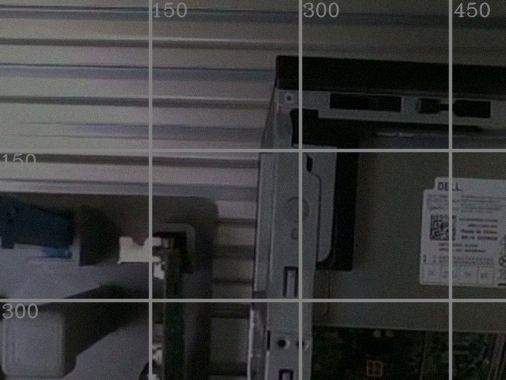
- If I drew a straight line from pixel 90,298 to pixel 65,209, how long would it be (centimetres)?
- about 5.9 centimetres
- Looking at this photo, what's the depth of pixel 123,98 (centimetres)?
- about 38.5 centimetres
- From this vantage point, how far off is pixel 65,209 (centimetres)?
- about 33.0 centimetres
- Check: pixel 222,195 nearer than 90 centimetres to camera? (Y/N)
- Y
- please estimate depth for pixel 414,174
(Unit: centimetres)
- about 22.6 centimetres
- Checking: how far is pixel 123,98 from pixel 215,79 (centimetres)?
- about 6.4 centimetres
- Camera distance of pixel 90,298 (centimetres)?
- about 30.2 centimetres
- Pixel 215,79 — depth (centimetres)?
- about 38.8 centimetres
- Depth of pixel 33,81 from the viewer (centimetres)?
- about 38.5 centimetres
